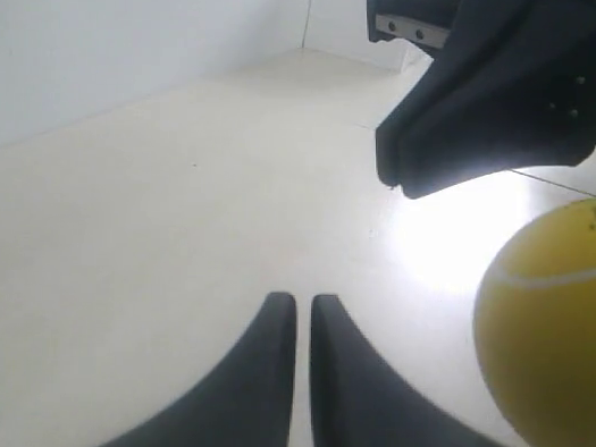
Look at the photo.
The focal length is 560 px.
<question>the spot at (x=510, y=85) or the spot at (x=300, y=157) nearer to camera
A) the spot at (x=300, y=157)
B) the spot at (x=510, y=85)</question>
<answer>B</answer>
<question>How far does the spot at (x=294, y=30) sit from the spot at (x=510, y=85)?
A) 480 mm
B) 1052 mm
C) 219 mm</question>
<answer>B</answer>
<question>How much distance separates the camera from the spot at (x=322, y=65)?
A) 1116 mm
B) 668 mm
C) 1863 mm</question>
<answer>A</answer>
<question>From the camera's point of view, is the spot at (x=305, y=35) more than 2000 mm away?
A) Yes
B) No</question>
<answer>B</answer>
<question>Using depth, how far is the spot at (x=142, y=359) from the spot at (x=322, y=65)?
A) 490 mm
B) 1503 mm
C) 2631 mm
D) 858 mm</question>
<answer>D</answer>
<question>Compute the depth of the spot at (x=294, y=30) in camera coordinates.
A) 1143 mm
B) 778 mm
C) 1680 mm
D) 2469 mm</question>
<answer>A</answer>
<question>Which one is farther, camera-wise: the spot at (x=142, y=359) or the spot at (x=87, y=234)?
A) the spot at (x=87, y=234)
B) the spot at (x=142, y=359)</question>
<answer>A</answer>
